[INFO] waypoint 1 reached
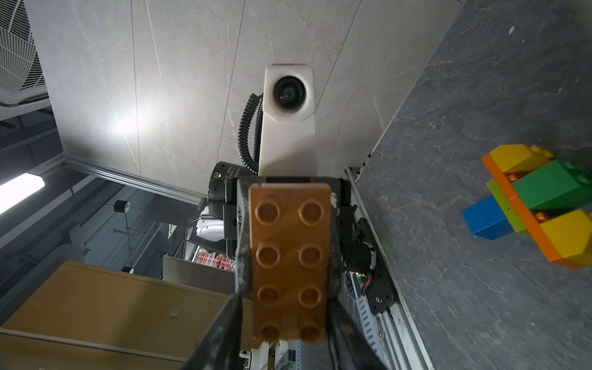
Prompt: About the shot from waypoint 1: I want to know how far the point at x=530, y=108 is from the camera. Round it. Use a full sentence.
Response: Along the camera's viewing axis, the point at x=530, y=108 is 26cm out.

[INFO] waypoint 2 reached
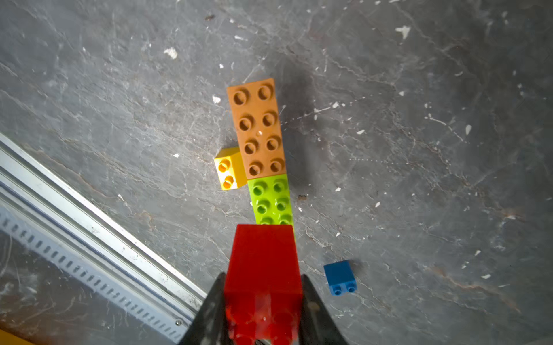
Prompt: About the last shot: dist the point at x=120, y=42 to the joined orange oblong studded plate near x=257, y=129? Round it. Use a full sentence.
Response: From the point at x=120, y=42 to the joined orange oblong studded plate near x=257, y=129 it is 15cm.

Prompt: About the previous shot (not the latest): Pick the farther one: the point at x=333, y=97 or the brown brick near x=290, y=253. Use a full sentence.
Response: Out of the point at x=333, y=97 and the brown brick near x=290, y=253, the one further from the camera is the point at x=333, y=97.

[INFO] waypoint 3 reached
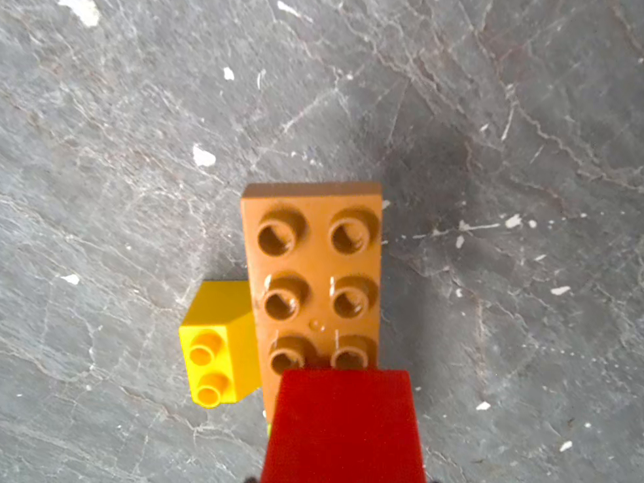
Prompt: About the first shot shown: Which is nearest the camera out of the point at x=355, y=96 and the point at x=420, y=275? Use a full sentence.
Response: Measured from the camera, the closer of the point at x=355, y=96 and the point at x=420, y=275 is the point at x=420, y=275.

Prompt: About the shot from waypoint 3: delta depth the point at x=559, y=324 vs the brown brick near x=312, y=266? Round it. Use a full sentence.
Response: The range offset of the point at x=559, y=324 beyond the brown brick near x=312, y=266 is 7cm.

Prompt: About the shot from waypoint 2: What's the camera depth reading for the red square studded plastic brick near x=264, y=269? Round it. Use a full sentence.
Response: The red square studded plastic brick near x=264, y=269 has a depth from the camera of 9cm.

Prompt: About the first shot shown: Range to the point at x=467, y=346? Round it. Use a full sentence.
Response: Measured from the camera, the point at x=467, y=346 is 26cm away.

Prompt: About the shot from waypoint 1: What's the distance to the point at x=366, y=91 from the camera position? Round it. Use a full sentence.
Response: The depth of the point at x=366, y=91 is 58cm.

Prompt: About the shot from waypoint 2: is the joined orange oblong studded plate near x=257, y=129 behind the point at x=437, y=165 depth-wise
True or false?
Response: False.

